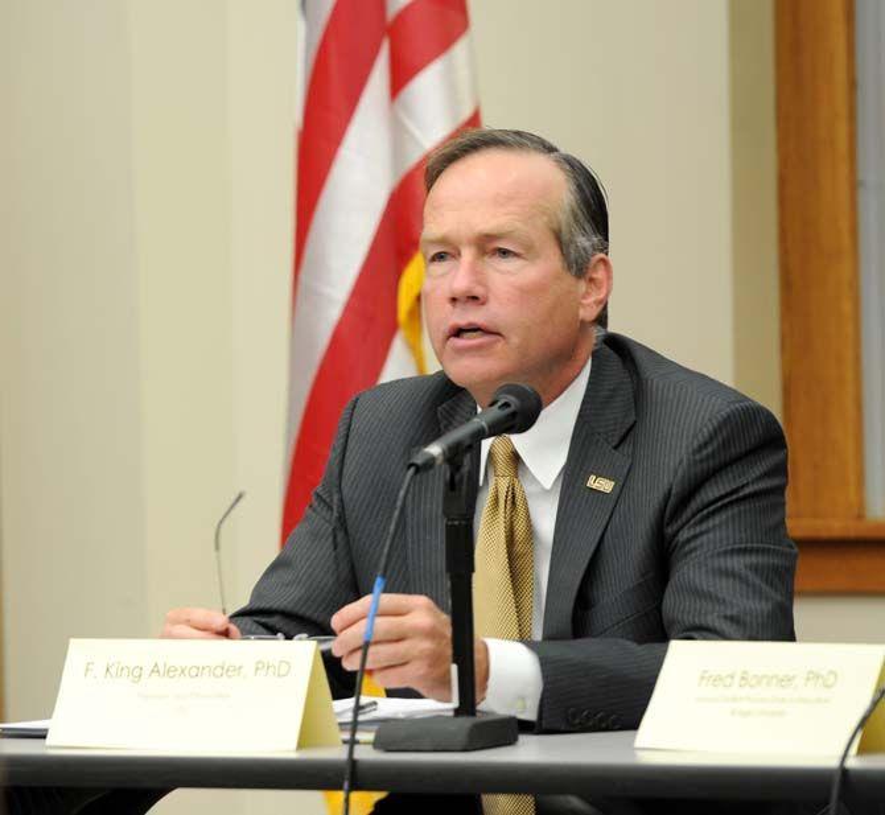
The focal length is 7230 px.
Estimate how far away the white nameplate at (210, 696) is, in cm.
535.6
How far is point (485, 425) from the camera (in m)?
5.389
